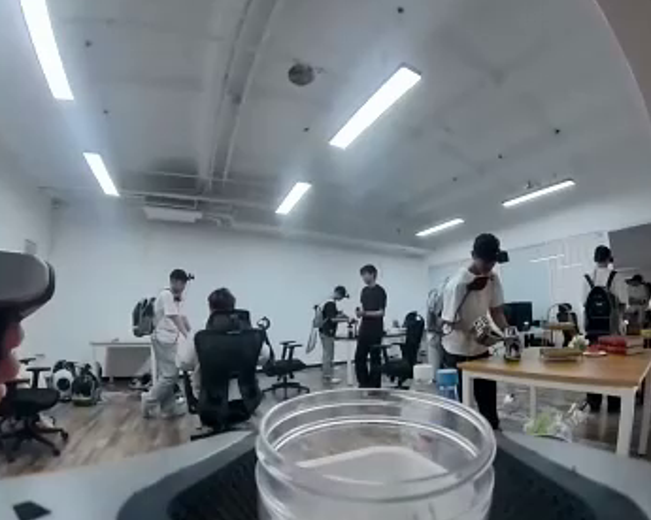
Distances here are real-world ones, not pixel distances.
distance from point (229, 377) to point (612, 304) is roughly 3.5 meters
Of the two, point (199, 61) and point (536, 136), the farther is point (536, 136).
Seen from the camera, point (546, 260) lies further off than point (229, 377) by about 2.4 meters.
Point (385, 74) is more remote from the camera than point (612, 304) by 1.1 meters.
In this image, the depth of point (593, 213) is roughly 3.7 meters.
